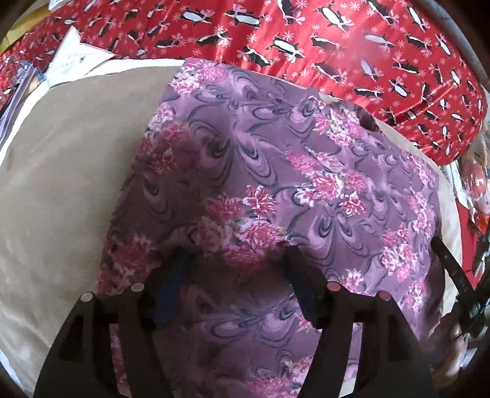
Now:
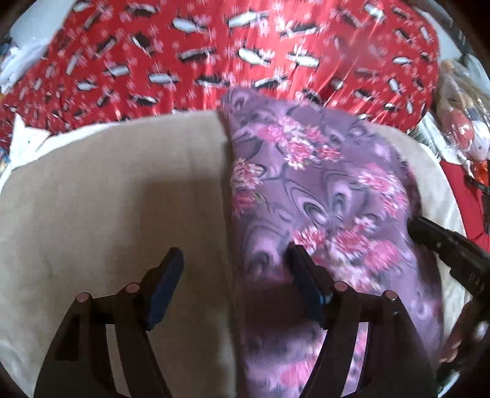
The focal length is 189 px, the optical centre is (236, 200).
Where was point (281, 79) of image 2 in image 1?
[377, 94]
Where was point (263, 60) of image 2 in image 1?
[373, 75]
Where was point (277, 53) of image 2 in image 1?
[384, 75]
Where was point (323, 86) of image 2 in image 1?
[401, 113]
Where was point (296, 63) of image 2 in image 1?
[393, 88]
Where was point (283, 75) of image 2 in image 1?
[380, 93]
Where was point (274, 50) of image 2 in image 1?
[383, 73]
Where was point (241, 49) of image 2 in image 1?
[363, 59]
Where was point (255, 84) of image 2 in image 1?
[357, 89]
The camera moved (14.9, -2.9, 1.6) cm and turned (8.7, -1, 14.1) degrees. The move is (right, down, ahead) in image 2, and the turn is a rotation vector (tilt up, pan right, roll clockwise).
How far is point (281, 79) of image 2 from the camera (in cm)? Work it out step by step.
Match in image 1: (377, 94)
Lens distortion: too large to triangulate
Estimated depth ~ 25.3 cm
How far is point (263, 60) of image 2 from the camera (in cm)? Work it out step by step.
Match in image 1: (373, 75)
Lens distortion: too large to triangulate
Estimated depth ~ 22.6 cm
